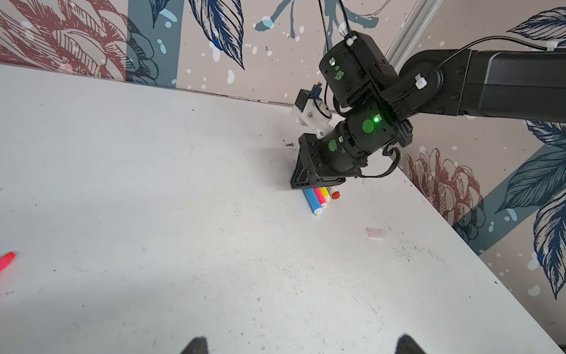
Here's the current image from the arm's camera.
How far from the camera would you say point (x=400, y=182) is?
676 millimeters

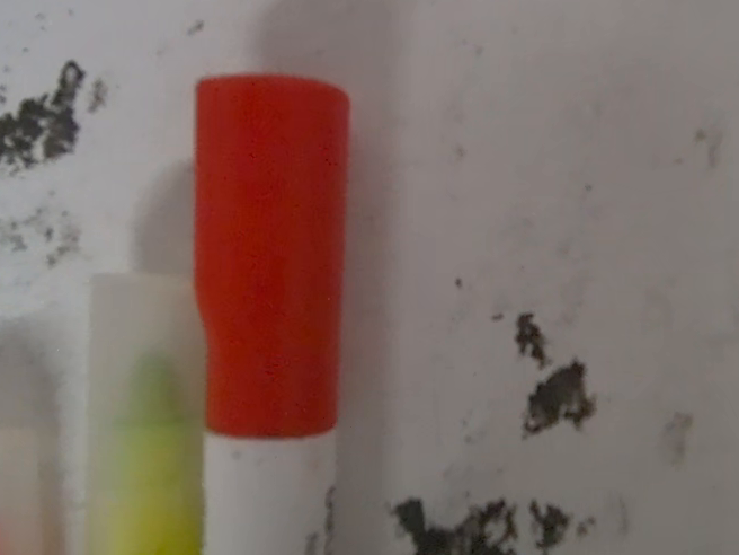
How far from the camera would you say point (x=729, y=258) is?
89 millimeters

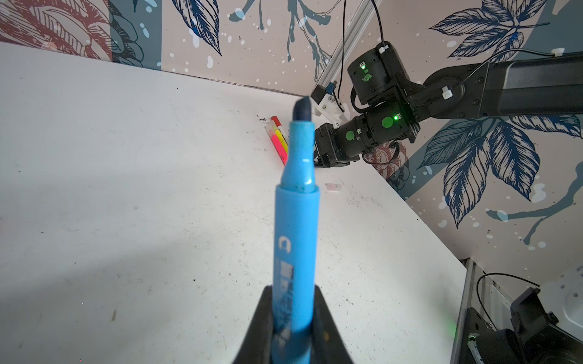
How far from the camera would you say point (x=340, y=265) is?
340 millimeters

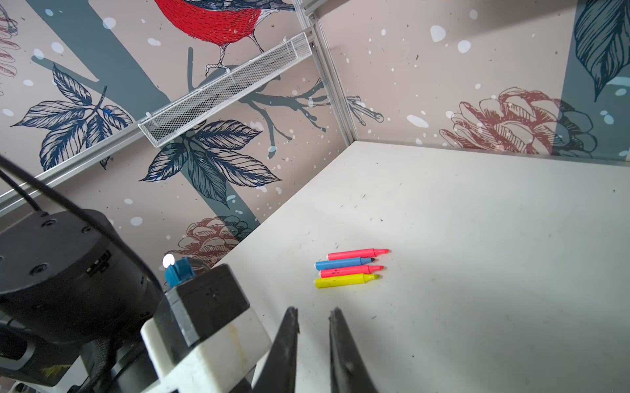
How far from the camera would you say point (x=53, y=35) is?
425 millimeters

